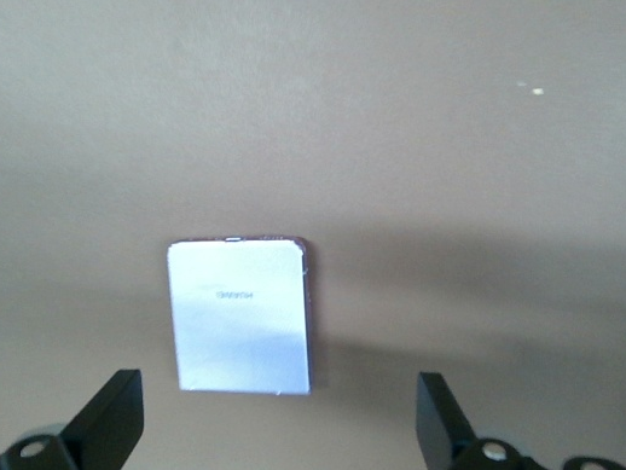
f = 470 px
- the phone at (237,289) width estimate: 75 mm
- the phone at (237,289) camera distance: 252 mm
